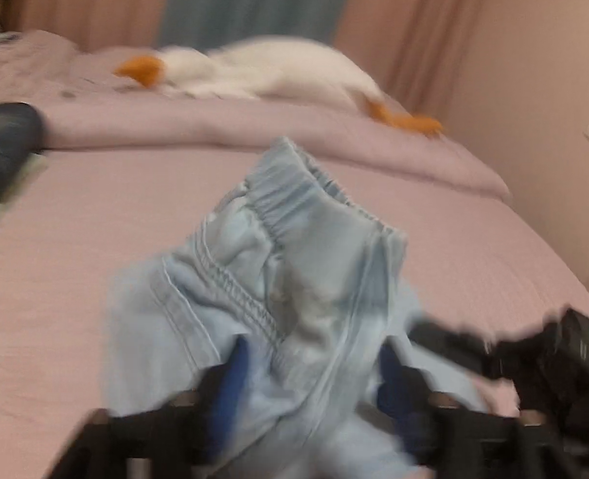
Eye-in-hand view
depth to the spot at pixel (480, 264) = 15.9 inches
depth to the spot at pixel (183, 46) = 39.1 inches
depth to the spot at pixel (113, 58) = 28.9 inches
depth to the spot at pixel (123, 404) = 6.0 inches
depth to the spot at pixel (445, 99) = 55.3 inches
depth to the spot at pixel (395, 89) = 52.9 inches
